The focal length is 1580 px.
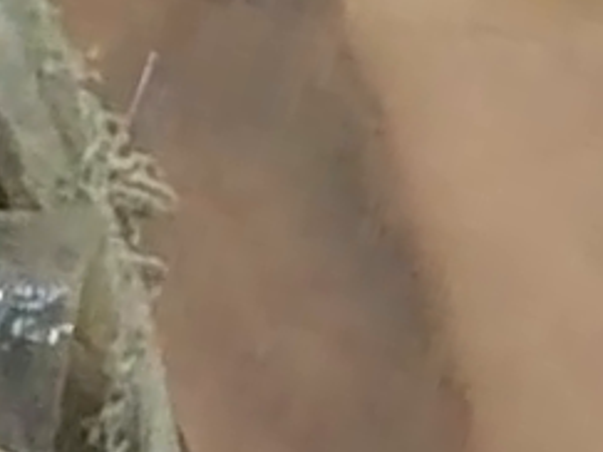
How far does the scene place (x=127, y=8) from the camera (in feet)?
2.318

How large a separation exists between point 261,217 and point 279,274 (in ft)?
0.092

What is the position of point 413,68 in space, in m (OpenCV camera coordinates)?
(0.049, -0.070, 0.708)

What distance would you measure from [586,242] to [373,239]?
8.7 centimetres

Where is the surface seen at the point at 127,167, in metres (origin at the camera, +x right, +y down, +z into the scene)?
(-0.069, -0.023, 0.627)

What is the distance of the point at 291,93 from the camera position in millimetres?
695

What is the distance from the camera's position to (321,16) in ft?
2.357

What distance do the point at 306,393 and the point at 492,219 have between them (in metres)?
0.114

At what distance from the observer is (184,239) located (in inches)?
25.43

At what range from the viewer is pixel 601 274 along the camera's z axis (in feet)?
2.156

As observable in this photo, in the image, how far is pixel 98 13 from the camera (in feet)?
2.304

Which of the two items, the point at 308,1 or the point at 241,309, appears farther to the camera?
the point at 308,1

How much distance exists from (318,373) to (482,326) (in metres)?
0.069

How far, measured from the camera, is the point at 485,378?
625 millimetres

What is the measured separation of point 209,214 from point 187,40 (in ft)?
0.299

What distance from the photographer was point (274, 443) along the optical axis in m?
0.604

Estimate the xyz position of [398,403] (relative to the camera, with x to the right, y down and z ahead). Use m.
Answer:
(0.036, 0.067, 0.619)

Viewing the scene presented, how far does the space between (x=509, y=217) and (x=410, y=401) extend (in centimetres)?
9.8

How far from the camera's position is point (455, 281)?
2.132ft
